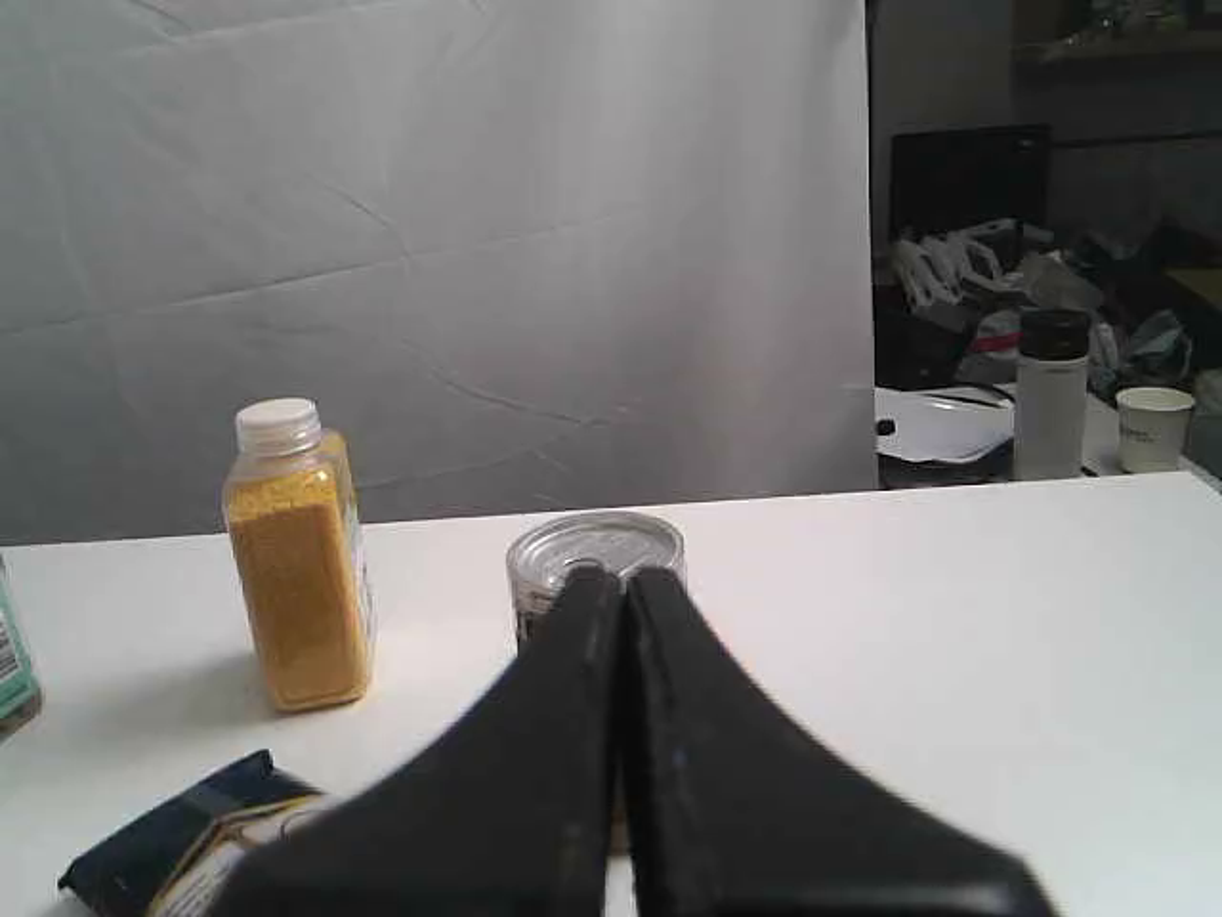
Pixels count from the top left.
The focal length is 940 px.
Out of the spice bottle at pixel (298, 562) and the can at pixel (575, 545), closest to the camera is the can.
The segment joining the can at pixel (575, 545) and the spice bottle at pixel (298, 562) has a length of 16.7 cm.
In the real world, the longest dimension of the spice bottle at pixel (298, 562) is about 16.9 cm.
